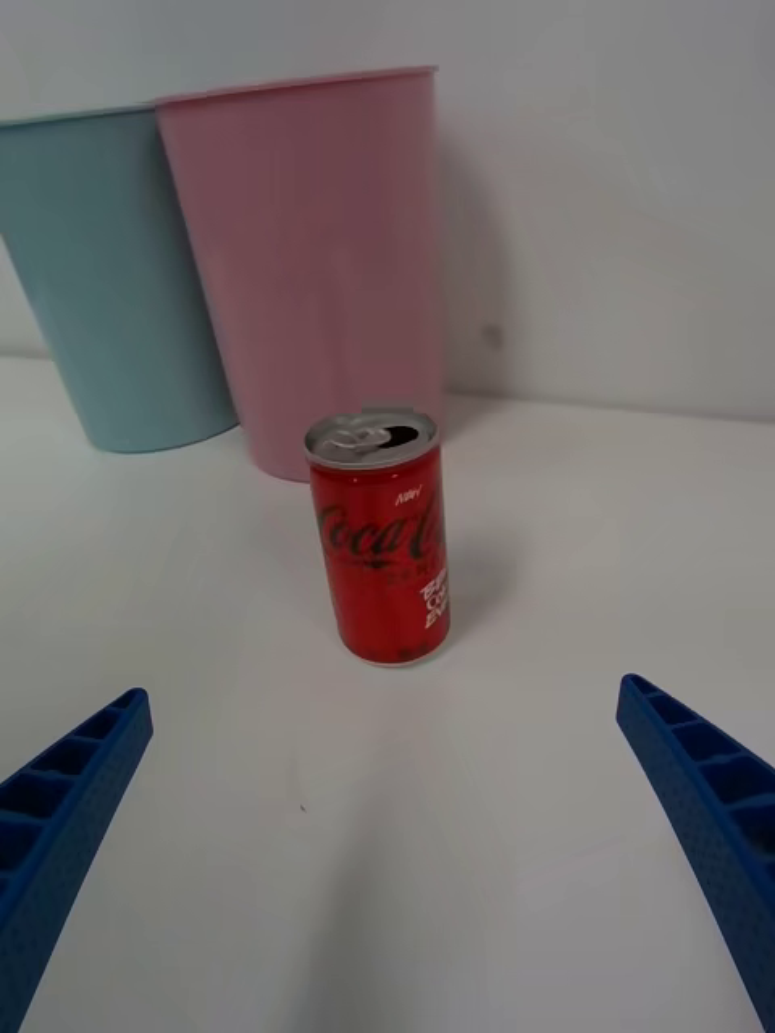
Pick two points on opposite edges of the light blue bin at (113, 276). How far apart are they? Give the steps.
Real size ≈ 21.9 cm
Opposite edges: (62, 117), (151, 450)
Size in pixels = √((151 − 62)² + (450 − 117)²) = 345 px
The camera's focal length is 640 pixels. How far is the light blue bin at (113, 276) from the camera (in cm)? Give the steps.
Depth = focal length × real size ÷ size in pixels = 640 × 21.9 ÷ 345 = 40.6 cm
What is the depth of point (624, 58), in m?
0.363
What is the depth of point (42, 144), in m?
0.369
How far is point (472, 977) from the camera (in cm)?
17.7
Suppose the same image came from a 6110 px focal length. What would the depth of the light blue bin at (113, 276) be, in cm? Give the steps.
Depth = focal length × real size ÷ size in pixels = 6110 × 21.9 ÷ 345 = 387.9 cm
